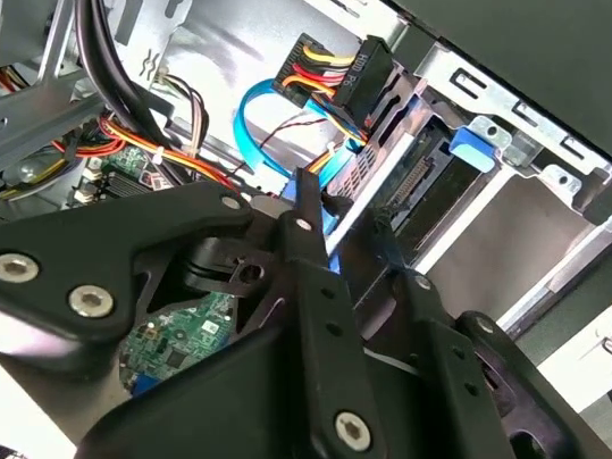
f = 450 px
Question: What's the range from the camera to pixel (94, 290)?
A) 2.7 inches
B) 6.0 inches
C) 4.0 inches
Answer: A

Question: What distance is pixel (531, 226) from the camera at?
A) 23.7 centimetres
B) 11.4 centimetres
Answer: A

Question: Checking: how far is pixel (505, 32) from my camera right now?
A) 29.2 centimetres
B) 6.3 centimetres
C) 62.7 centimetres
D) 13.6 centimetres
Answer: D

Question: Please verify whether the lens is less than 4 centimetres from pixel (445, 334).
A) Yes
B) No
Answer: B

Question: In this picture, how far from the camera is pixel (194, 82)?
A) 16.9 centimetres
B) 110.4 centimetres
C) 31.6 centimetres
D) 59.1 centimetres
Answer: C

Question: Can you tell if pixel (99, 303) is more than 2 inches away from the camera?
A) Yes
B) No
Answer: A

